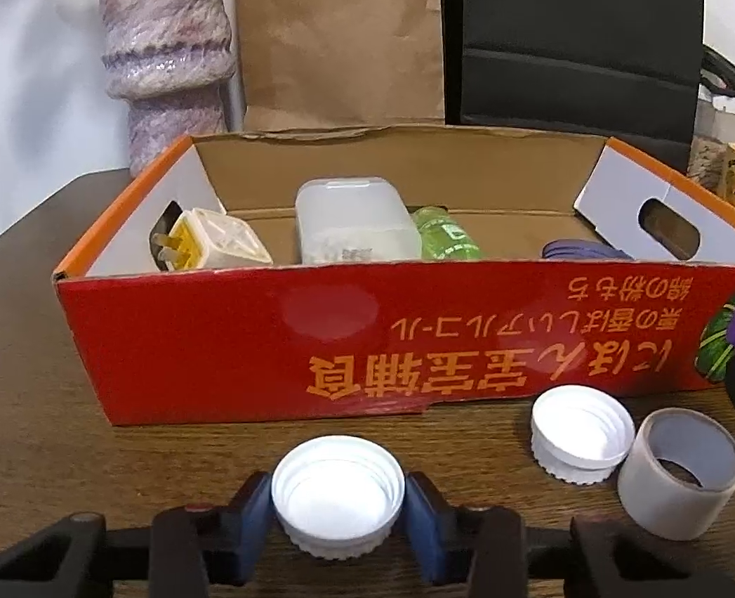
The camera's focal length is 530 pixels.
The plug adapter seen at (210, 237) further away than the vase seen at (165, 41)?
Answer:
no
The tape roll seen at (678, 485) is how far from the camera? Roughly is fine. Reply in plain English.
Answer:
Seen from the camera, the tape roll seen at (678, 485) lies at a depth of 142 mm.
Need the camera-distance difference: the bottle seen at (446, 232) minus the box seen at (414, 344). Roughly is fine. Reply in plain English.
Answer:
From the viewpoint, the bottle seen at (446, 232) is farther than the box seen at (414, 344) by approximately 101 mm.
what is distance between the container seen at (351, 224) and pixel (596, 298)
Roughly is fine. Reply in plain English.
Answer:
As the crow flies, the container seen at (351, 224) to pixel (596, 298) is 143 mm.
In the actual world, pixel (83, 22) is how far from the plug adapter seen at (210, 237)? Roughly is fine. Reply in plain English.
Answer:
In the real scene, pixel (83, 22) and the plug adapter seen at (210, 237) are separated by 484 mm, point to point.
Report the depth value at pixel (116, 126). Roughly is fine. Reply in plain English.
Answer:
The depth of pixel (116, 126) is 574 mm.
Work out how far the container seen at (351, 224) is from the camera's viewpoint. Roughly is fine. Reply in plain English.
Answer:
Relative to the camera, the container seen at (351, 224) sits at a depth of 284 mm.
